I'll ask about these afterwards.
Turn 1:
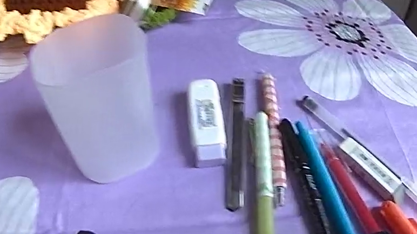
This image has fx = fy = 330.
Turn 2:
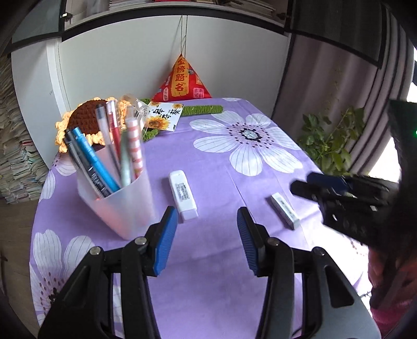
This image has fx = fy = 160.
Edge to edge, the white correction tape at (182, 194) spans one inch.
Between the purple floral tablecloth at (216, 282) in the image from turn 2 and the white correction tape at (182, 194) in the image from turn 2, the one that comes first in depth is the purple floral tablecloth.
